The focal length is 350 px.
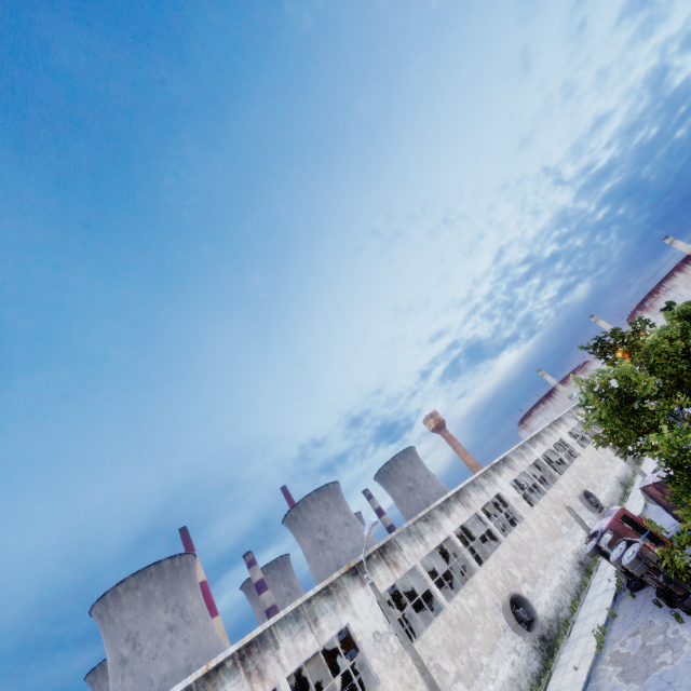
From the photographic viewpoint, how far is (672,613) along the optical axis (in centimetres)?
1581

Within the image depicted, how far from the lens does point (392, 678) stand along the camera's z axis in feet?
53.1

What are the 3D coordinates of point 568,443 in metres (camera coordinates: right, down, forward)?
(26.78, 11.74, 41.50)

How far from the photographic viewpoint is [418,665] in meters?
13.0

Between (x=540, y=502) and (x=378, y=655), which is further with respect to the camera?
(x=540, y=502)

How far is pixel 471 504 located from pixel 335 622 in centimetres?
1440

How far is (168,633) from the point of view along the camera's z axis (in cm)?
7750

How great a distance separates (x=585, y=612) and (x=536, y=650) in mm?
4569

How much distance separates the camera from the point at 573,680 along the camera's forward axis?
55.5 ft

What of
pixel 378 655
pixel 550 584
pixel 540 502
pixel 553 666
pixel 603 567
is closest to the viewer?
pixel 378 655

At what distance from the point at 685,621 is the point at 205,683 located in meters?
20.1

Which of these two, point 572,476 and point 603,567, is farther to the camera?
point 572,476

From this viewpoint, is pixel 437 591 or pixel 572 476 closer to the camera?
pixel 437 591

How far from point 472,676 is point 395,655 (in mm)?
4413

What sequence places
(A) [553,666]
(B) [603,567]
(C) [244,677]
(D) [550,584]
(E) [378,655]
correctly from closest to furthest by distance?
(C) [244,677] → (E) [378,655] → (A) [553,666] → (D) [550,584] → (B) [603,567]

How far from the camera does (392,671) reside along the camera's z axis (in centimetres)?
1642

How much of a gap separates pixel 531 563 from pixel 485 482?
6360mm

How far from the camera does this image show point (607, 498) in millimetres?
35688

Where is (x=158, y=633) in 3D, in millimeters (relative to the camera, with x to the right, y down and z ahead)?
(-41748, 64127, 77000)

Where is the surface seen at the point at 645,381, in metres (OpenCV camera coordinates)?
(7.27, 0.88, 8.38)

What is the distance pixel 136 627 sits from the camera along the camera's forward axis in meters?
77.4

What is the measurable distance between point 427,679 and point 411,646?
103 centimetres

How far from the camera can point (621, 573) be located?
21781 mm
